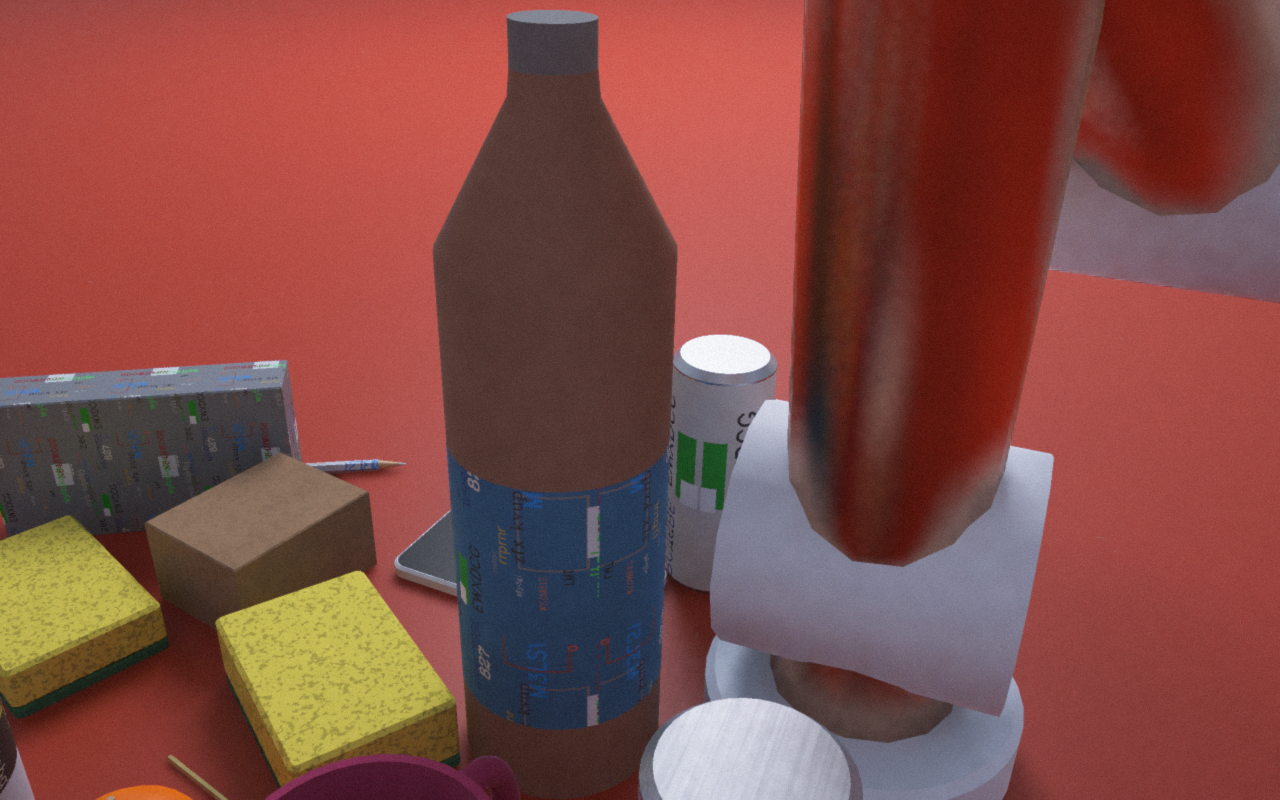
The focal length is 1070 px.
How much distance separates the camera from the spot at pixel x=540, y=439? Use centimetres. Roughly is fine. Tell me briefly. About 37cm.
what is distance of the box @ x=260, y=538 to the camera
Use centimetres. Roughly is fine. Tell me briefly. Looks like 53cm.
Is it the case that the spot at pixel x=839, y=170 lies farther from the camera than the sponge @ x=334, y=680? No.
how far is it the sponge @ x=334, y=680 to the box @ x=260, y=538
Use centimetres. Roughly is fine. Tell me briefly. Straight line: 11cm.
